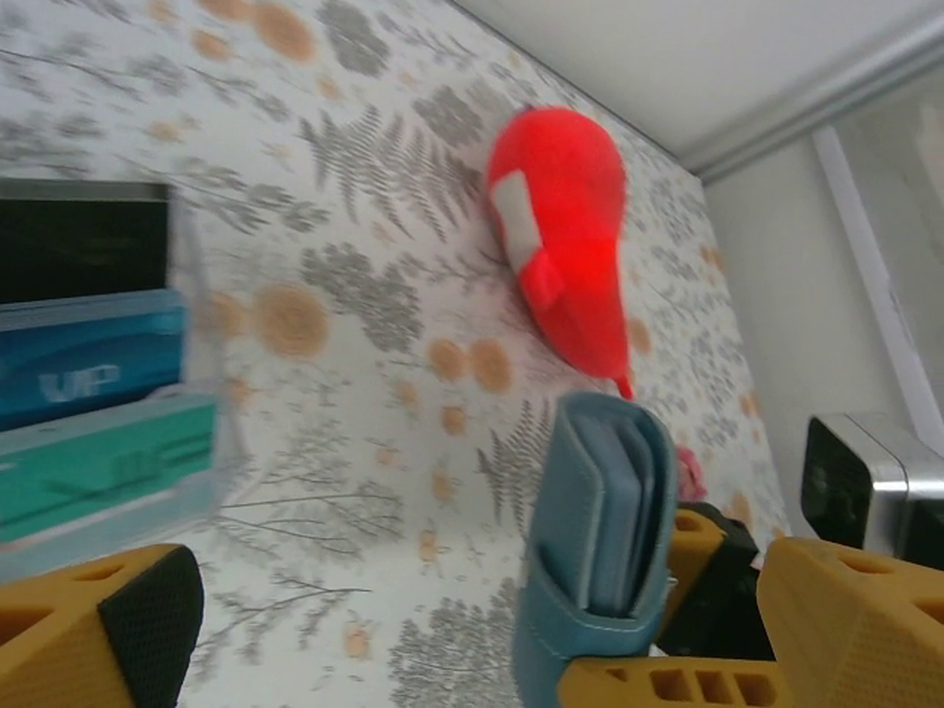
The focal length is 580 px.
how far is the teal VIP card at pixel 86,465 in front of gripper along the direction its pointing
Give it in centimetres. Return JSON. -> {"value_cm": 8.6}
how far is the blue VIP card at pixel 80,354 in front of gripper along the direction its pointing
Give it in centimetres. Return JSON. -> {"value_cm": 10.0}
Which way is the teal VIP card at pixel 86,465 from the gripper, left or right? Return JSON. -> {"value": "left"}
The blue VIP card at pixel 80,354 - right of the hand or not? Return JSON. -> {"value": false}
